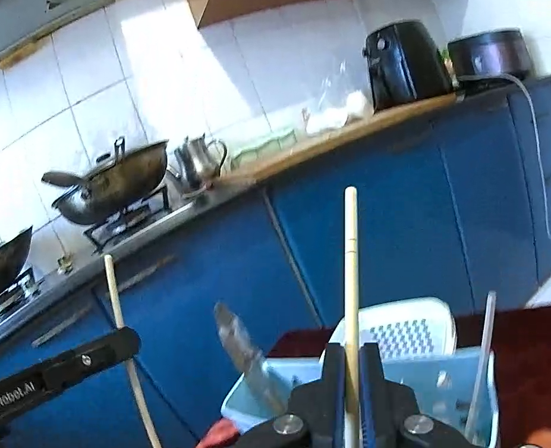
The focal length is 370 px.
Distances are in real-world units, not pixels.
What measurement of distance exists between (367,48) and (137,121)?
0.775m

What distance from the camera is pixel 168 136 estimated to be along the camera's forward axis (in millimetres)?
1119

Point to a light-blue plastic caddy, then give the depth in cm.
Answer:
(466, 373), 19.6 cm

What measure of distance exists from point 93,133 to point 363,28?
107.1 centimetres

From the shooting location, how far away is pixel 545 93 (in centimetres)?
101.9

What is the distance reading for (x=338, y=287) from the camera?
2.587 ft

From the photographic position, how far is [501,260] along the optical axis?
0.990 meters

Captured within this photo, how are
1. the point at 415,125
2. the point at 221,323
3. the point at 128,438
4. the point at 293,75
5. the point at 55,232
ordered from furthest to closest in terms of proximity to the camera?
the point at 293,75
the point at 55,232
the point at 415,125
the point at 128,438
the point at 221,323

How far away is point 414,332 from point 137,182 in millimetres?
663

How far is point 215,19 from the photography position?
3.577 feet

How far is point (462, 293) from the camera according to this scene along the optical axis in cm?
93.7

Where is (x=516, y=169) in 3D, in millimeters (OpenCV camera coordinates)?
(761, -197, 980)

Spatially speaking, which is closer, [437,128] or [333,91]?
[437,128]

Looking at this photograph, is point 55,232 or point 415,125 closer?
point 415,125

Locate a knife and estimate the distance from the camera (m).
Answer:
(243,355), 0.282 m

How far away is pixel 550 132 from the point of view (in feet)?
3.427

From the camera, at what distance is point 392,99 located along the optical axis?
1088 millimetres

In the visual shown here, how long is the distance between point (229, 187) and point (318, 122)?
1.423 ft

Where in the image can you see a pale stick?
(484, 343)

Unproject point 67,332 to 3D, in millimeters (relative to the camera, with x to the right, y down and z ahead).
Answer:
(-410, 190, 599)
